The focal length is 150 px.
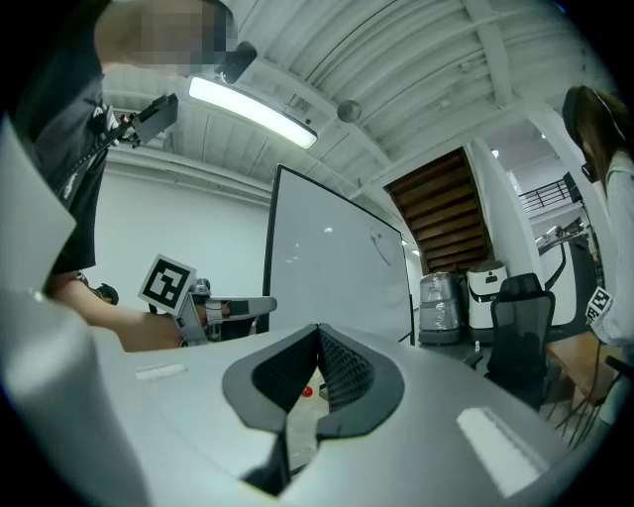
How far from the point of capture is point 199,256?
1587mm

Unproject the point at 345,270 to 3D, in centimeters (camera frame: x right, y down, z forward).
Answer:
(13.0, 9.1, 70.4)

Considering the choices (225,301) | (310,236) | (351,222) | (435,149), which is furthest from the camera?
(435,149)

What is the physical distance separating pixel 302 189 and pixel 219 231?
1.715 meters

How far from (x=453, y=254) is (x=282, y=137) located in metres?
3.155

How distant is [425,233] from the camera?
7.403 ft

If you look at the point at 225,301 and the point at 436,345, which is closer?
the point at 225,301

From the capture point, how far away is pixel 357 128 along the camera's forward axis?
47.15 inches

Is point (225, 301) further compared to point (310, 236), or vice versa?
point (310, 236)

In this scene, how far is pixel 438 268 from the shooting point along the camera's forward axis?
2.408 meters

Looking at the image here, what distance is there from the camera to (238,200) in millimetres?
2073

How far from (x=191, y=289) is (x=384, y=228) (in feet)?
4.019

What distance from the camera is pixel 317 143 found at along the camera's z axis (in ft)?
5.140

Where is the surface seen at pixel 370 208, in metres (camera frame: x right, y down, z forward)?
(0.967, -0.794, 2.596)

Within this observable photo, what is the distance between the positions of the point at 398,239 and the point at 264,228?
185.8 centimetres

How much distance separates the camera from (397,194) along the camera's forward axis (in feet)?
6.917

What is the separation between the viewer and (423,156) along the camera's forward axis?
4.399 ft

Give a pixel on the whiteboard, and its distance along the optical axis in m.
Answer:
[337, 268], 0.672 m
